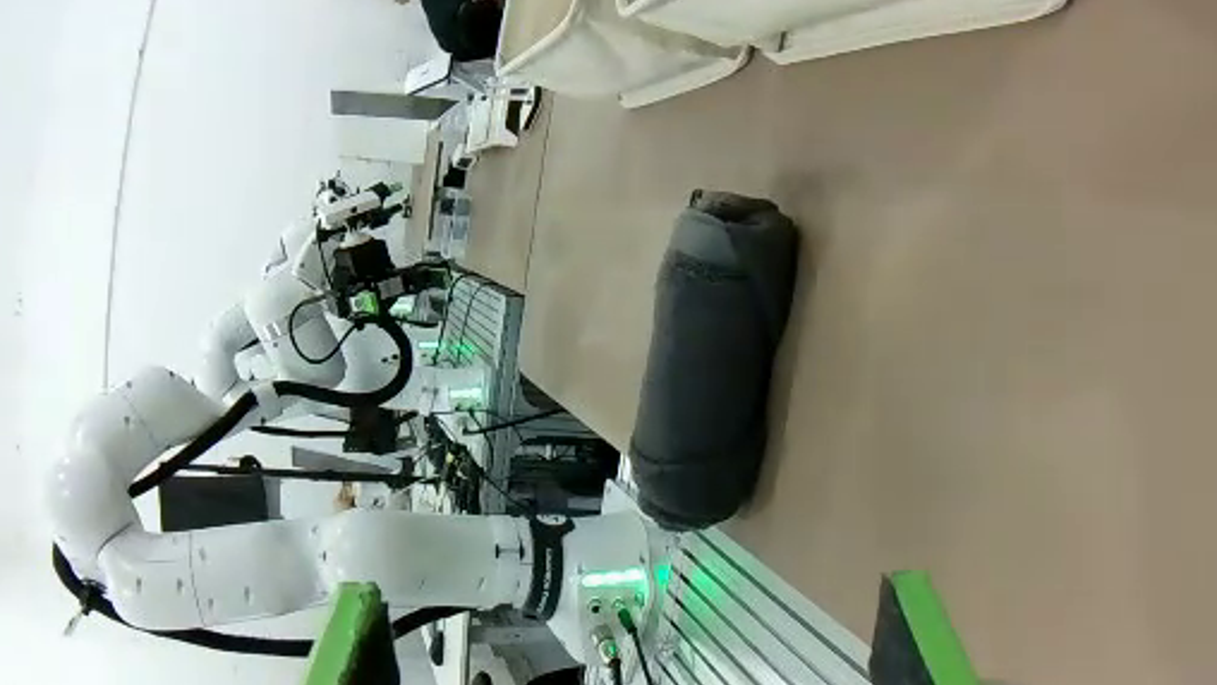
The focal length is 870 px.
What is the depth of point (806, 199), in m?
0.52
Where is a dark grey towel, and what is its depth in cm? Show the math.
Location: (731, 257)
Edges: (680, 527), (740, 197)
Size in the image = √((740 − 680)² + (527 − 197)²) = 335 px
Actual size ≈ 20.4 cm
Depth = focal length × actual size / size in the image = 870 × 20.4 / 335 = 53.0 cm
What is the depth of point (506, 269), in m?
2.40
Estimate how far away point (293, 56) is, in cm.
428.6
